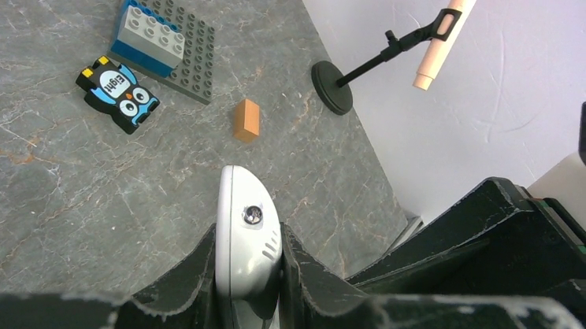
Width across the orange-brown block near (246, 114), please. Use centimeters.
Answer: 3.3 centimeters.
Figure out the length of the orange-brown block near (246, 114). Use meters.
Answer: 0.056 meters.
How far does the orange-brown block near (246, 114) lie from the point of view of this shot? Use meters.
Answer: 0.439 meters.
